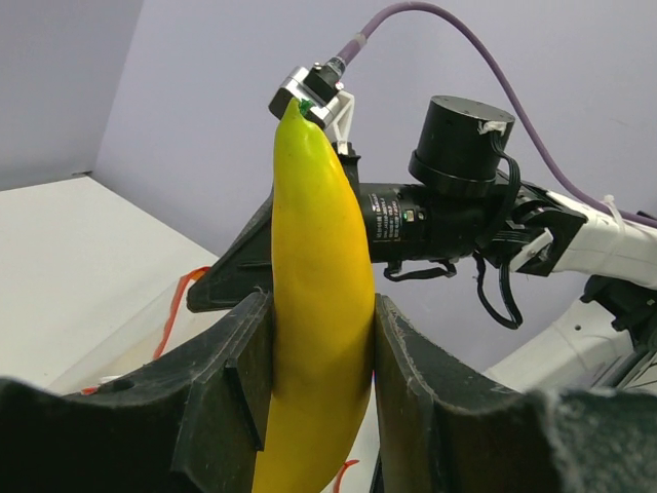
Prompt: Given the point at x=494, y=205 and the point at x=80, y=275, return the one closer to the camera.
Response: the point at x=494, y=205

Prompt: Depth check: is the point at x=168, y=45 in front of the point at x=458, y=213 from the camera's point of view? Return a boolean.
Response: false

Prompt: How far from the camera would you say the point at x=86, y=257 is?
Response: about 671 mm

Prompt: From the camera's point of view, is the point at x=351, y=314 more than 200 mm away? Return a boolean.
Response: false

Prompt: how far between the point at x=494, y=205 and the point at x=86, y=257
Response: about 599 mm

Prompt: How far does the point at x=351, y=314 sit from the point at x=80, y=275?
Response: about 622 mm

Prompt: Determine the distance from the point at x=150, y=395 to the point at x=458, y=213.
Response: about 275 mm

